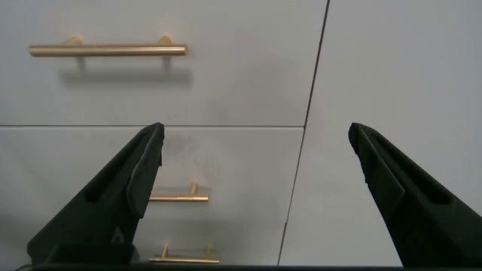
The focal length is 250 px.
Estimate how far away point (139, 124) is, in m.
0.293
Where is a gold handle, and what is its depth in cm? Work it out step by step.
Pixel: (71, 48)
Edges: (29, 47), (186, 45)
Span in pixels = sqrt((186 - 29)**2 + (47 - 45)**2) = 157 px
Actual span ~ 14.0 cm
Distance from the camera = focal length * actual span / span in pixels = 250 * 14.0 / 157 = 22.3 cm
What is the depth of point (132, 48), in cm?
21.5
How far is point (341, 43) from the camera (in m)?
0.225
